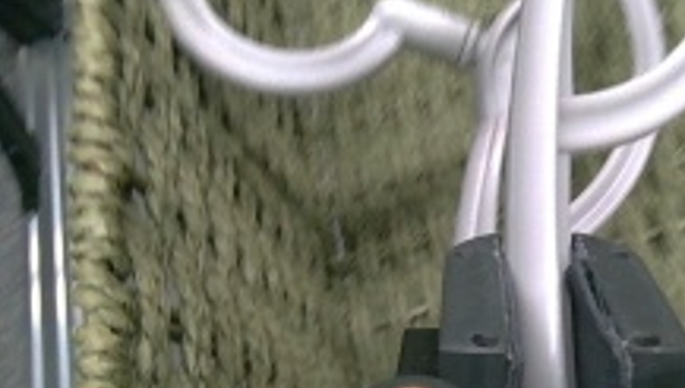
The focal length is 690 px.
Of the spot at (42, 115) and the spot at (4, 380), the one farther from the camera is the spot at (42, 115).
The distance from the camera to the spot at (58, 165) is 116.6 cm.
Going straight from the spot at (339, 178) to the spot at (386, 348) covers 6.3 cm.
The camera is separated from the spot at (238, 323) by 14.8 cm.
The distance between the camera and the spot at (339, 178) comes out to 24.0 cm.
